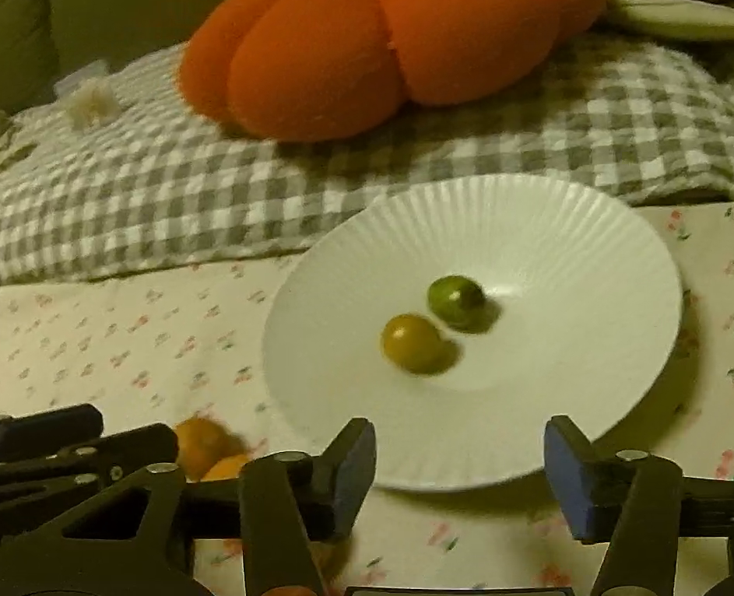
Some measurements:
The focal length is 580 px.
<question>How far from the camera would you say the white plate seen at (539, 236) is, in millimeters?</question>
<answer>324 millimeters, roughly.</answer>
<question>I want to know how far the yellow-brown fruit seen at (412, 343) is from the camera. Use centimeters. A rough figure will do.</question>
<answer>Depth: 29 centimeters.</answer>
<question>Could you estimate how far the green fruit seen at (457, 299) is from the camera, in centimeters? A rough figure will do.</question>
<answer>30 centimeters.</answer>
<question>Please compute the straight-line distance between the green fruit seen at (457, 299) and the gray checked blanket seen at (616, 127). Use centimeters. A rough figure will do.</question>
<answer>Roughly 17 centimeters.</answer>
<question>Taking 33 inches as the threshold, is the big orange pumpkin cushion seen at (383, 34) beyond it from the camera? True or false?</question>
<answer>false</answer>
